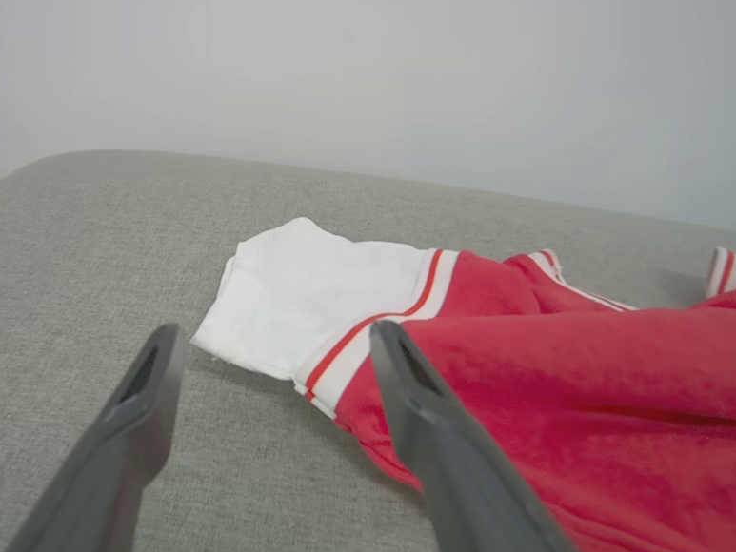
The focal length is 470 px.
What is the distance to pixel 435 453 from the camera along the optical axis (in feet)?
0.256

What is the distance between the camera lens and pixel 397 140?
0.551 meters

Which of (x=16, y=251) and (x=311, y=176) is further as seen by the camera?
(x=311, y=176)

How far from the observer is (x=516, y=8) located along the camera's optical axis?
0.476m

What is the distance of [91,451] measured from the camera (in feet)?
0.210

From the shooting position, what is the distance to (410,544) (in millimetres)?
176

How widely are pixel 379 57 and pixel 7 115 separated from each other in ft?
1.476

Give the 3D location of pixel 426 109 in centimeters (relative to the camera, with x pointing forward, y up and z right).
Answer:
(53.2, 18.2, 6.1)

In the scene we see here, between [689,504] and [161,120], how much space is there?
1.807 ft

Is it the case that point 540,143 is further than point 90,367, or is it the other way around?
point 540,143

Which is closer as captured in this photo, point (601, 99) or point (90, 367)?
point (90, 367)

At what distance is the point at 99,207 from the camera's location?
1.018ft

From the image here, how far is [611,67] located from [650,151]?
118 millimetres

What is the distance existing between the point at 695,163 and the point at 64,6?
71.6 cm

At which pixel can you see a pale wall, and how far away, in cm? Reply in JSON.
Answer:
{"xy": [283, 30], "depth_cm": 47.0}

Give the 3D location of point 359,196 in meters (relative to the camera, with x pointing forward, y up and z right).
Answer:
(0.362, 0.060, -0.008)

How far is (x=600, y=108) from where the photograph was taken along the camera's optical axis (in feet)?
1.792

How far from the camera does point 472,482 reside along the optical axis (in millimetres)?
71
